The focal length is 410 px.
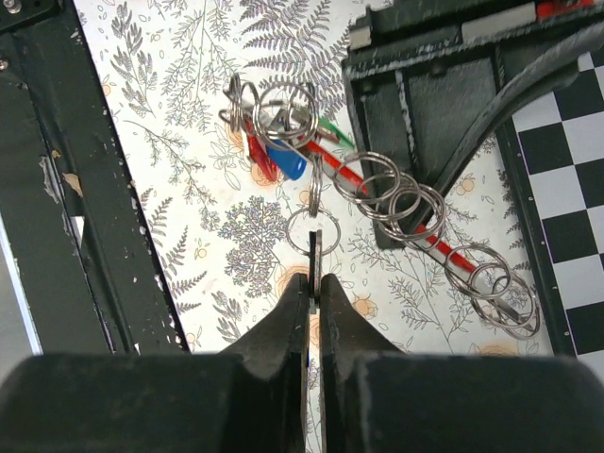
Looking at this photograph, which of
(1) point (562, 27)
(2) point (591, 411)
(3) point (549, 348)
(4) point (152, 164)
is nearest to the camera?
(2) point (591, 411)

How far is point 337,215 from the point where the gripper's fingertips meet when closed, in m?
0.201

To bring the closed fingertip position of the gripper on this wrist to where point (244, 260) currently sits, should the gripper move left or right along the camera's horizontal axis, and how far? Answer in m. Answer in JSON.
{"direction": "left", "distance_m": 0.053}

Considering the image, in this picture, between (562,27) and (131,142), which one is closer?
(562,27)

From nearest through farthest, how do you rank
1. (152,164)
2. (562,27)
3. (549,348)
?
(562,27) < (549,348) < (152,164)

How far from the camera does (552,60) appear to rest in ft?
0.483

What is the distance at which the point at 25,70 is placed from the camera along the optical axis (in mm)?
383

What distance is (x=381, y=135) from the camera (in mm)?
182

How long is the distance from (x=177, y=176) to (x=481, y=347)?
0.295 meters

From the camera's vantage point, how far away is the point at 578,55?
0.150 meters

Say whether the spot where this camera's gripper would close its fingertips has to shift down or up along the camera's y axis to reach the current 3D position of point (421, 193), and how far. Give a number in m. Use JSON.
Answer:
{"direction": "up", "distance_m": 0.034}

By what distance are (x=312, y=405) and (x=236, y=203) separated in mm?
264

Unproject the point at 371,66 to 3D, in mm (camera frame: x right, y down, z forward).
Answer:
(29, -66, 168)

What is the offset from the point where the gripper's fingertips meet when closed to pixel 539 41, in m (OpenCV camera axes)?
(0.086, -0.091, 0.003)

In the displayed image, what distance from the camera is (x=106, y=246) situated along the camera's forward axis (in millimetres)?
365

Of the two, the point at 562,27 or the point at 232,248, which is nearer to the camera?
the point at 562,27

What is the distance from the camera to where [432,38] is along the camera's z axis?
0.160 meters

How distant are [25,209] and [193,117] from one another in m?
0.173

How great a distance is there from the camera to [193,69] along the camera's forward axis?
0.369 m

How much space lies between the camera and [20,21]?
0.382 metres

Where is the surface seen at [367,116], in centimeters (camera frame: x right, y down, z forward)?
(2.9, -4.9, 18.2)

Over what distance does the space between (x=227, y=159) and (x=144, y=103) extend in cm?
9.3

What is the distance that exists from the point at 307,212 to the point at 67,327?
232 mm

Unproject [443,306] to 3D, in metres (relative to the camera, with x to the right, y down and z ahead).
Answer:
(0.117, 0.066, 0.332)

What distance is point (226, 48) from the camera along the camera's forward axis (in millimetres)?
367

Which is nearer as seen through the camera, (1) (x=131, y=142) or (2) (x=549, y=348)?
(2) (x=549, y=348)

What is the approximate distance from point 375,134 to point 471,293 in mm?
200
